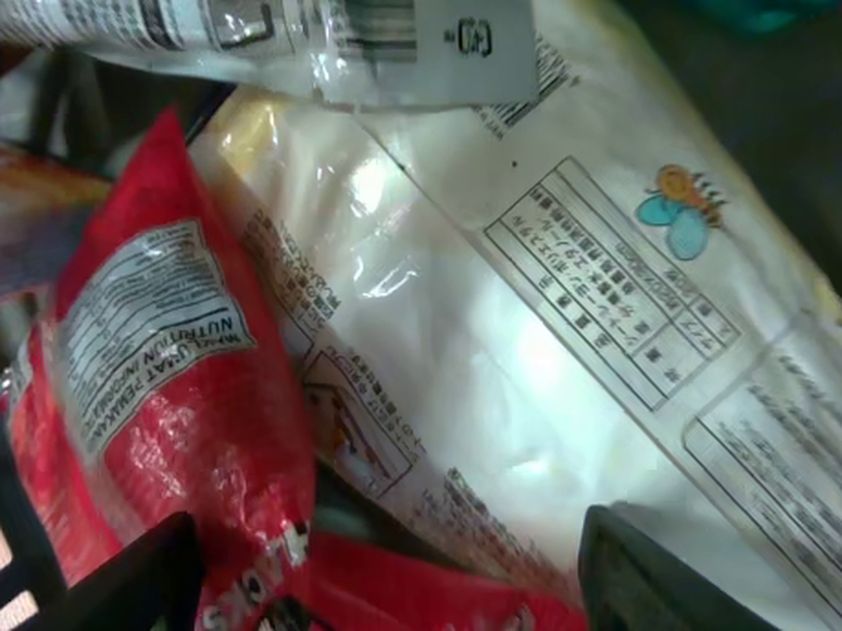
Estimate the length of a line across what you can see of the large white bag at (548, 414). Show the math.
True size ≈ 8.6 cm
Opposite edges: (404, 525), (787, 232)
Apparent size = √((787 - 404)² + (525 - 232)²) = 482 px
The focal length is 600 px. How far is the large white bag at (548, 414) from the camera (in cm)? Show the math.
Depth = focal length × true size / apparent size = 600 × 8.6 / 482 = 10.7 cm
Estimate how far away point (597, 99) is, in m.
0.103
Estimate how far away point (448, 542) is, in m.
0.115
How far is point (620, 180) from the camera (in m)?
0.101
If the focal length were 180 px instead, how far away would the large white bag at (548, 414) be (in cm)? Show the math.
Depth = focal length × true size / apparent size = 180 × 8.6 / 482 = 3.2 cm
